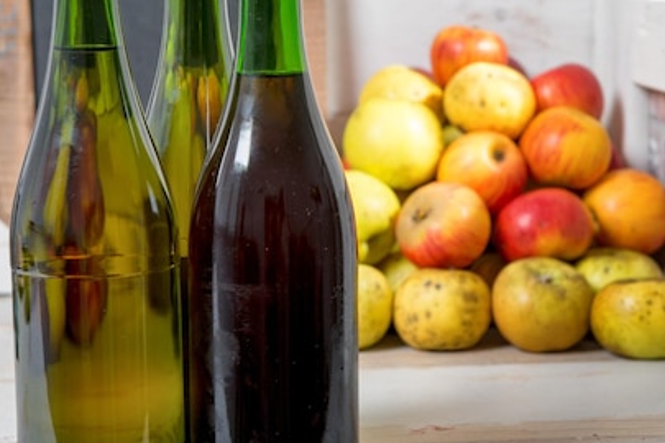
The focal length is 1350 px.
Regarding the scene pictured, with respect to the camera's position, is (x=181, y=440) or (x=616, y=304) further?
(x=616, y=304)

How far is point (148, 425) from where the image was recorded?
800mm

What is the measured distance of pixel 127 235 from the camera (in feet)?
2.63

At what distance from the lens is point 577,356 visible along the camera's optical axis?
1.24 metres

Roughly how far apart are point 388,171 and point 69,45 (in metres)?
0.62

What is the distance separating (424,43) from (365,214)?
30 cm

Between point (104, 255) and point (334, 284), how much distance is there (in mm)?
137

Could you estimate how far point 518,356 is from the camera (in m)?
1.25

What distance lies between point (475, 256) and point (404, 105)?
18 centimetres

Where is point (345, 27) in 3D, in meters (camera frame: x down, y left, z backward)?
(-0.22, -0.01, -1.52)

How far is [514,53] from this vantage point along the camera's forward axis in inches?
60.7

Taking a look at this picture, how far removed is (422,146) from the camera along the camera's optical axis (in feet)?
4.44

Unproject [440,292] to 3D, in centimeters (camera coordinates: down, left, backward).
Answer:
(7, -10, -125)

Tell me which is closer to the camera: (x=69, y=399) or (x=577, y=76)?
(x=69, y=399)

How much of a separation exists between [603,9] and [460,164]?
322 mm

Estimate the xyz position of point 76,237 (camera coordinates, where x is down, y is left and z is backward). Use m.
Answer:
(0.01, 0.15, -0.79)

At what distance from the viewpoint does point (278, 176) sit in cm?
78

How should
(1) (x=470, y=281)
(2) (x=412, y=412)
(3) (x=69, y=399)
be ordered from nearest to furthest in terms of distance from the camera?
(3) (x=69, y=399) < (2) (x=412, y=412) < (1) (x=470, y=281)

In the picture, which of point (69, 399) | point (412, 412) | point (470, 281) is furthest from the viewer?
point (470, 281)

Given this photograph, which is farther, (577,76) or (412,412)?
(577,76)

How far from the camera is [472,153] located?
1317mm

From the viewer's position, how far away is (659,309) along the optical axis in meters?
1.21

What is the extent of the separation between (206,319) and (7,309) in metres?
0.74
